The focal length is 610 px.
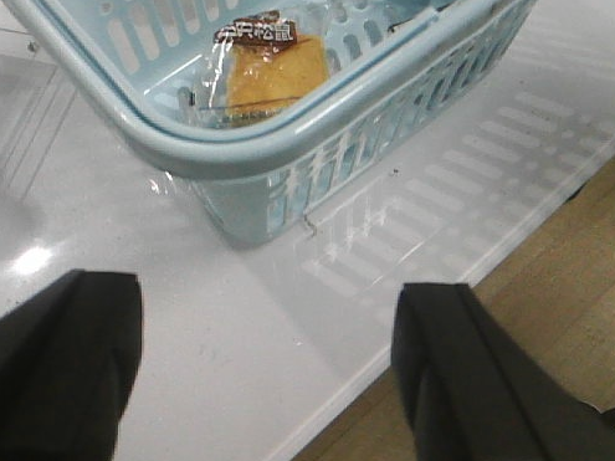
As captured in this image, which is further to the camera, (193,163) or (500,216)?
(500,216)

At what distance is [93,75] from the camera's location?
0.253 metres

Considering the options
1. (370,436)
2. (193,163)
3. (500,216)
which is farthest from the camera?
(370,436)

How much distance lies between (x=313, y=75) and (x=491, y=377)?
0.357 metres

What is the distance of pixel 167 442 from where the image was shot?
375 mm

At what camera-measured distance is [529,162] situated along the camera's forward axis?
0.448 metres

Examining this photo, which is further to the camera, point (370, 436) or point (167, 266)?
point (370, 436)

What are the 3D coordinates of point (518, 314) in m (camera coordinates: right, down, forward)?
(0.405, 0.160, 1.221)

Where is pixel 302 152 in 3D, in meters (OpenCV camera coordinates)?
(-0.002, -0.033, 0.251)

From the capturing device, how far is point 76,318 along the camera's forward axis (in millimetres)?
98

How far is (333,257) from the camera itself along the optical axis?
0.420 metres

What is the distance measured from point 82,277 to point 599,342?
1.248m

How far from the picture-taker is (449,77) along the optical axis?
1.280ft

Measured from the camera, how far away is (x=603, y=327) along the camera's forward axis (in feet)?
3.967

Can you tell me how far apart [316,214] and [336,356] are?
0.322 feet

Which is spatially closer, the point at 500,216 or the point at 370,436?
the point at 500,216

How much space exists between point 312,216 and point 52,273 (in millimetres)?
183

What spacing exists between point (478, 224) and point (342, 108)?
0.694ft

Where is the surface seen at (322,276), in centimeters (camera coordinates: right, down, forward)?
(1.0, 3.1, 41.5)

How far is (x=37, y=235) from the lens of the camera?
42.6 cm

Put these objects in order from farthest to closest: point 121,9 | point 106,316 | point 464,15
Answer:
1. point 121,9
2. point 464,15
3. point 106,316

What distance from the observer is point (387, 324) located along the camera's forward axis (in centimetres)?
40.3

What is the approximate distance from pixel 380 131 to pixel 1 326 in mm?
318
